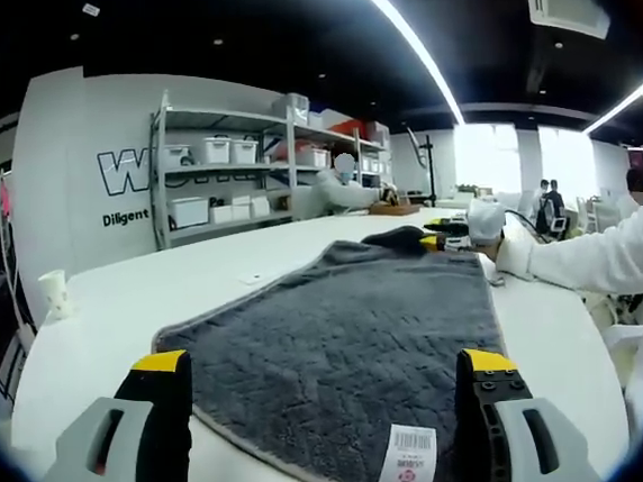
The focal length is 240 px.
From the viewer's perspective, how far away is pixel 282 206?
3254 mm

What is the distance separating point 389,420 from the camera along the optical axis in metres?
0.119

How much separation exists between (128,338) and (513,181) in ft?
23.261

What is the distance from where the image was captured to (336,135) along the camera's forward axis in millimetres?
3389

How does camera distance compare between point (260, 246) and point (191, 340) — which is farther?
point (260, 246)

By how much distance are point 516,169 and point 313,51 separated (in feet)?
18.498

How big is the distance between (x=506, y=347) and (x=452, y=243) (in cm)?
30.4

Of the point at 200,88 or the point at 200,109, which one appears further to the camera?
the point at 200,88

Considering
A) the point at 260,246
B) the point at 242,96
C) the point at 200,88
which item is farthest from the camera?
the point at 242,96

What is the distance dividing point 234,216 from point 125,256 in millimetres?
1303

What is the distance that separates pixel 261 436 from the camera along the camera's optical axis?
110mm

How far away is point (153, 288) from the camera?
0.403 metres

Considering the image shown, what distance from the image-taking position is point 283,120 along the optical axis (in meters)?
2.539

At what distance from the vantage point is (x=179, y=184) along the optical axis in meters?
2.235

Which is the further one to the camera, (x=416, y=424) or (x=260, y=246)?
(x=260, y=246)

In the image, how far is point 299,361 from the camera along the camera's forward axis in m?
0.189

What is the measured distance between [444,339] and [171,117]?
248.1 cm

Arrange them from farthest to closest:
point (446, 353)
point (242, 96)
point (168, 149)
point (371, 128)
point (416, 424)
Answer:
1. point (371, 128)
2. point (242, 96)
3. point (168, 149)
4. point (446, 353)
5. point (416, 424)

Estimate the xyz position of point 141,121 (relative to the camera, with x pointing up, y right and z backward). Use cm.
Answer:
(129.1, -190.7, -175.1)

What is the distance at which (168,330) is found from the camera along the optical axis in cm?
19.4

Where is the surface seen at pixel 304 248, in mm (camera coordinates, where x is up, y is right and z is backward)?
(-22, -49, -673)

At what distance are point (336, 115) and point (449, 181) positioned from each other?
3.603 metres

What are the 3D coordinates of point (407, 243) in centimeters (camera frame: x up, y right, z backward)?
(-0.4, 19.6, -52.1)
